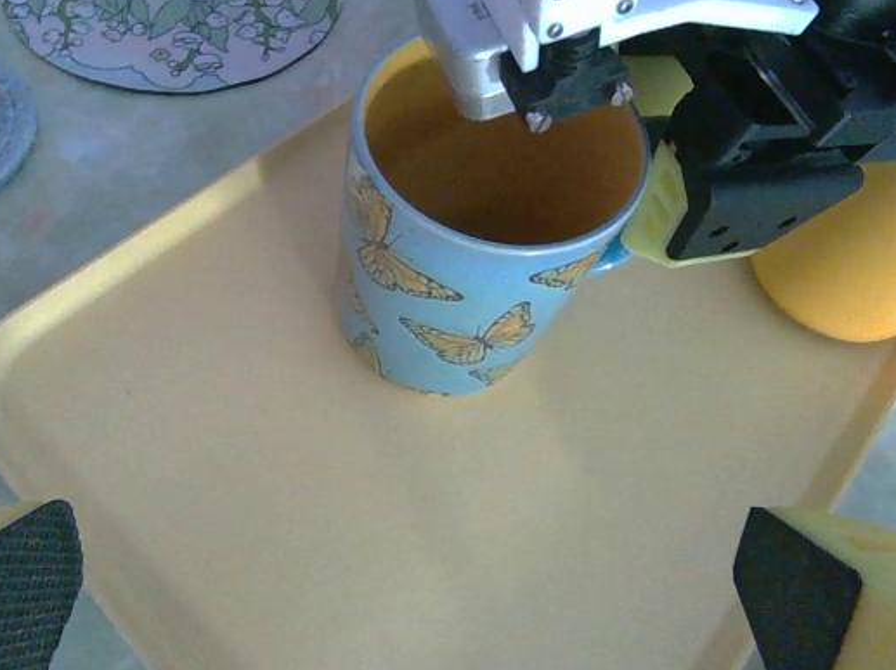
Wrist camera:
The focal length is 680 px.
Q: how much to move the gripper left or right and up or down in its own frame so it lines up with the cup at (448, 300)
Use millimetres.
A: 12 millimeters to the right; 32 millimeters down
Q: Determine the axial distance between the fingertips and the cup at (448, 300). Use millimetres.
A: 108 millimeters
